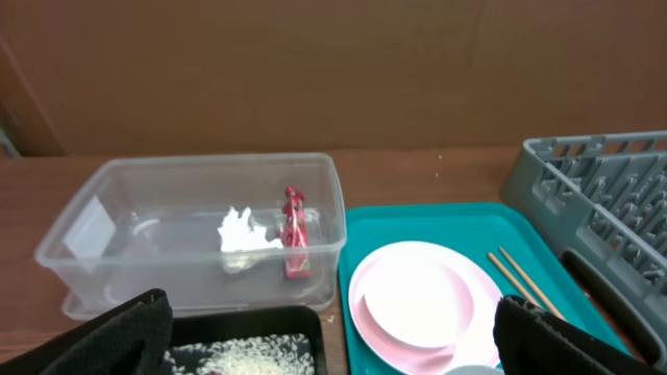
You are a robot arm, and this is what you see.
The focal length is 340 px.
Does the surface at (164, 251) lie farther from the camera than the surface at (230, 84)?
no
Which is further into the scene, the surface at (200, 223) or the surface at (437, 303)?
the surface at (200, 223)
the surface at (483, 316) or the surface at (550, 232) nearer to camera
the surface at (483, 316)
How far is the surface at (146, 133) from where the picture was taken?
approx. 0.654 meters
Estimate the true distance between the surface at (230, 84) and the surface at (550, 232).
approx. 0.576 meters
